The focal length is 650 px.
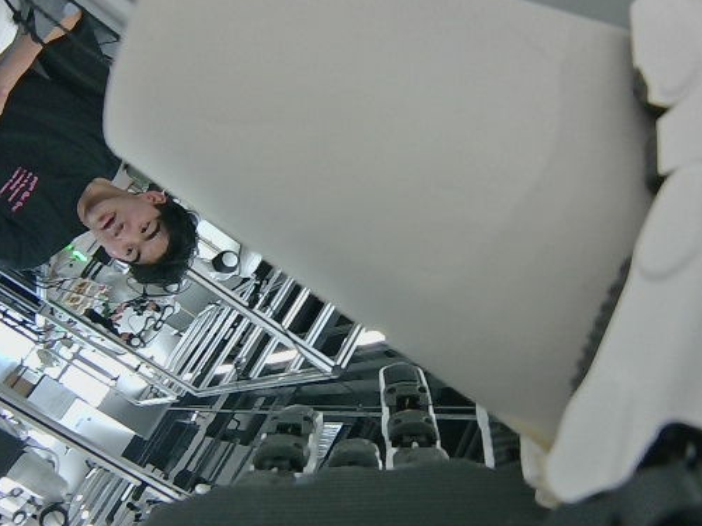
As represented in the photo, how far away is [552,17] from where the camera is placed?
118 mm

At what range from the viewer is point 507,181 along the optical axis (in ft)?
0.37

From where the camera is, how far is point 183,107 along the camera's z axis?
0.440 feet

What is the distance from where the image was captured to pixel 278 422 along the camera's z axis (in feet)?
0.61

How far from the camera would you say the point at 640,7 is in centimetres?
10.5

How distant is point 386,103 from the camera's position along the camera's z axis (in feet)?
0.39

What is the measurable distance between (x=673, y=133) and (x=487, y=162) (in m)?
0.03

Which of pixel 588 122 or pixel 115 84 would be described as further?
pixel 115 84

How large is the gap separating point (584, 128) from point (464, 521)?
0.07m

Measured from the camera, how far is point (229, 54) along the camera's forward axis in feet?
0.42

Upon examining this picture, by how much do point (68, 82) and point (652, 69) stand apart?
1528 millimetres

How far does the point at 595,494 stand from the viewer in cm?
7.5

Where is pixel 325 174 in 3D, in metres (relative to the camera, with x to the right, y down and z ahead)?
(-0.005, -0.017, 0.123)

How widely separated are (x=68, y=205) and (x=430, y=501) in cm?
148.4

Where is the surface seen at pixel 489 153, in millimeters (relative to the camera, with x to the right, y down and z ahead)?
(24, -19, 114)

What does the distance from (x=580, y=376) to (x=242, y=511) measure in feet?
0.20

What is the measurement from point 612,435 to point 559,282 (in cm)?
4.1

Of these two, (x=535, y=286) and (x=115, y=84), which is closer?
(x=535, y=286)

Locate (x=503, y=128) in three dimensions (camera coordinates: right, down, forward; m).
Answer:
(0.026, -0.023, 0.114)

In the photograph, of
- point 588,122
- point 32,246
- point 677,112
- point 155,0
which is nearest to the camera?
point 677,112

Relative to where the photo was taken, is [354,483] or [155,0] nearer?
[354,483]

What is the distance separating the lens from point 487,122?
11.4 cm

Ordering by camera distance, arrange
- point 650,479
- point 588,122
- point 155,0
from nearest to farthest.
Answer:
point 650,479, point 588,122, point 155,0
